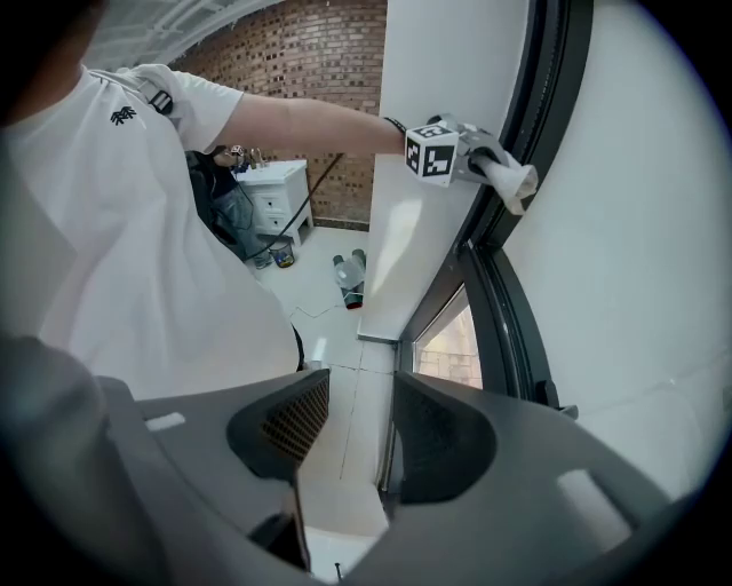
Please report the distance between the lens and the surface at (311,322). 114.9 cm
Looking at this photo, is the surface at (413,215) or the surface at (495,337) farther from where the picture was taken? The surface at (413,215)
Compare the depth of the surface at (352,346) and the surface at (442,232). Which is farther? The surface at (352,346)
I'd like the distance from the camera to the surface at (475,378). 101.2 cm
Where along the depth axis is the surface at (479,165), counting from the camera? 21.9 cm
